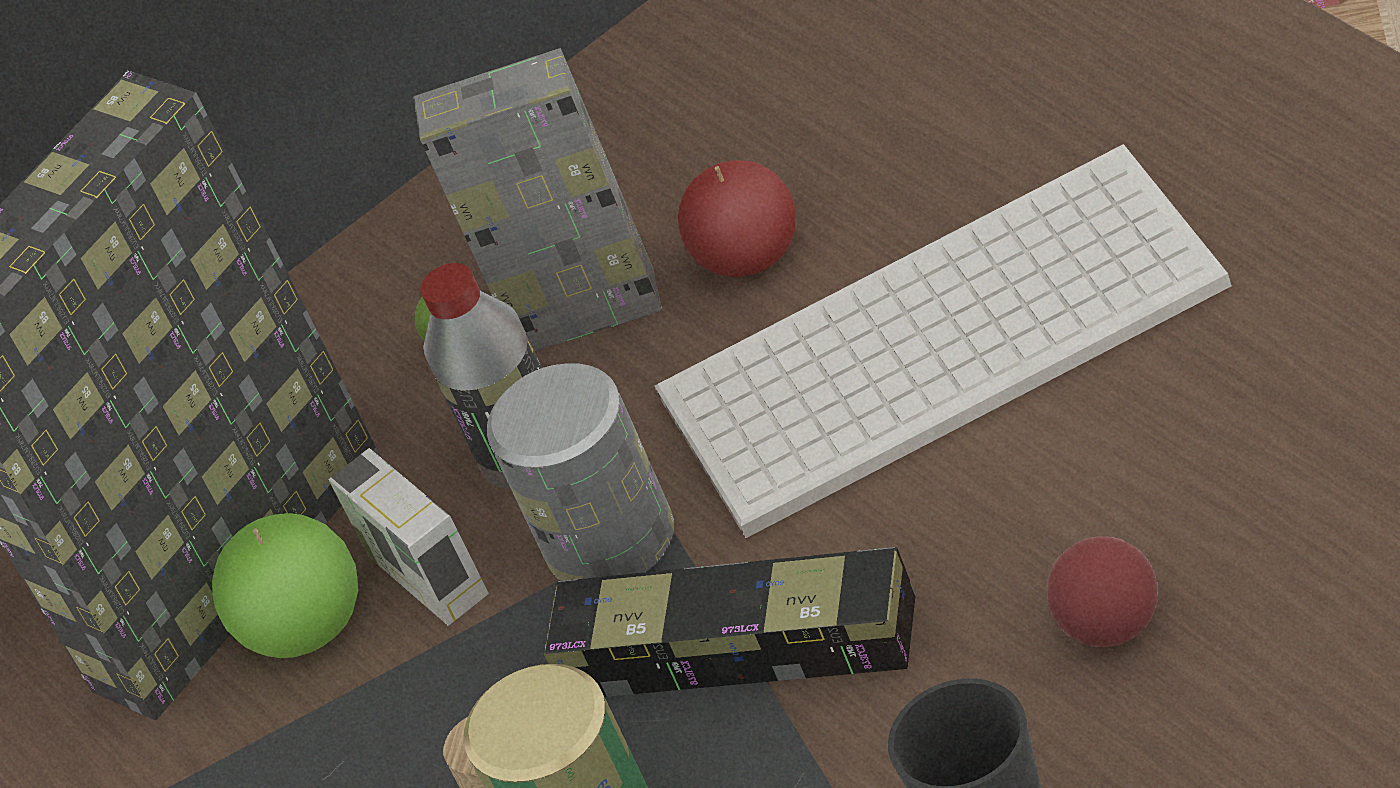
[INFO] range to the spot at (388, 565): 2.36 m
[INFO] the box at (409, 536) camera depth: 2.30 m
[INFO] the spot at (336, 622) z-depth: 2.33 m
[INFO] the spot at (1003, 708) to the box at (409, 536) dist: 0.39 m
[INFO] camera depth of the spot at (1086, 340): 2.33 m
